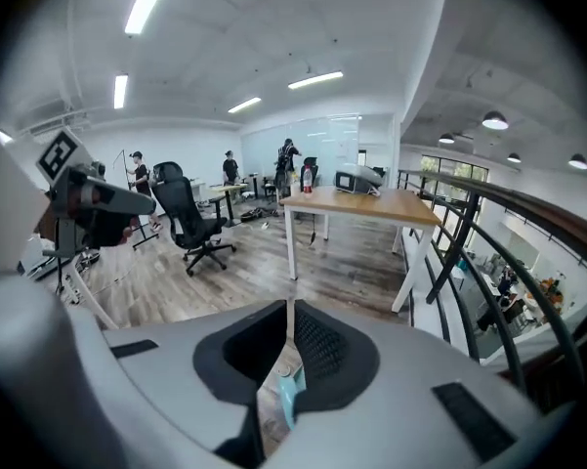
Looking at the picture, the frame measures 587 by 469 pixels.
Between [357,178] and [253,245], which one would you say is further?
[253,245]

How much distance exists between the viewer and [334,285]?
129.6cm

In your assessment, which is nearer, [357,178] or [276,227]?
[357,178]

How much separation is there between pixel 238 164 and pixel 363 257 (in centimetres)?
589.6

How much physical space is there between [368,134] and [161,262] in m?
6.803

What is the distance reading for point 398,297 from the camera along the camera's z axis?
930 millimetres

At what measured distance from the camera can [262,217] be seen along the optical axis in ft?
10.146

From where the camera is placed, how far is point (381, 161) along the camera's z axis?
5.280 meters

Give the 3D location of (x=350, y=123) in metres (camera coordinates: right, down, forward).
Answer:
(1.524, -2.954, 3.225)

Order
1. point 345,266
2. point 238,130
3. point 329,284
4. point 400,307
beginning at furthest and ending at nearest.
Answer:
point 238,130
point 345,266
point 329,284
point 400,307

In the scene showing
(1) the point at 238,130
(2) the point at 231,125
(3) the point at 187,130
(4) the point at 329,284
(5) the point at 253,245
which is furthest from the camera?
(1) the point at 238,130

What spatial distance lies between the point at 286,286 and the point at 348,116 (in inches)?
169.68

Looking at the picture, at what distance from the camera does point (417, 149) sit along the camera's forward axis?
171.67 inches

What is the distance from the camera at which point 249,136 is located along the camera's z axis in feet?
16.203

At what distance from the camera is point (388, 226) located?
7.895ft

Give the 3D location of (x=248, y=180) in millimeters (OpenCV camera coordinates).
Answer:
(-1726, -2072, 5319)

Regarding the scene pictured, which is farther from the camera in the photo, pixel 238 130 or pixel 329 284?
pixel 238 130

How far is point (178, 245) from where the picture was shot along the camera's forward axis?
1.318 m

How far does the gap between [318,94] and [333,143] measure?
152.4cm

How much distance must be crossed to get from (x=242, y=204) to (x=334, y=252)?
334.2 cm

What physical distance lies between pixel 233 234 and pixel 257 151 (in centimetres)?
410.9

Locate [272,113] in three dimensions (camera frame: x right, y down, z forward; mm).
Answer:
(-695, -4066, 4095)

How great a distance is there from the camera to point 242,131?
5.004m
